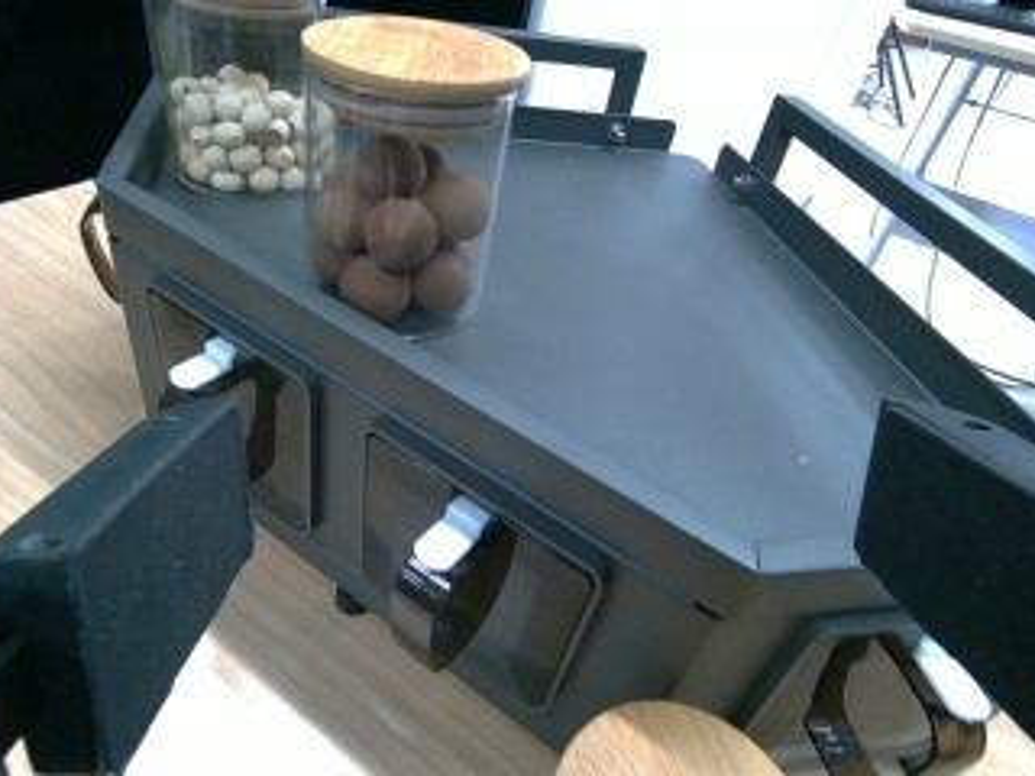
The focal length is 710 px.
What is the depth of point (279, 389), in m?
0.218
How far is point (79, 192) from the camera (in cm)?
48.8
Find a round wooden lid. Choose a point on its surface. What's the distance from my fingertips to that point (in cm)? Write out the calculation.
Where the fingertips would meet: at (547, 430), depth ≈ 11.2 cm
Round wooden lid: at (409, 56), depth ≈ 17.9 cm
Forward = object depth - fingertip depth = 17.9 - 11.2 = 6.7 cm
Right of the fingertips ≈ -3.0 cm
Down from the fingertips ≈ -9.1 cm
Distance = sqrt(forward^2 + right^2 + down^2) = sqrt(6.7^2 + (-3.0)^2 + (-9.1)^2) = 11.7 cm
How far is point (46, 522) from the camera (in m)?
0.064
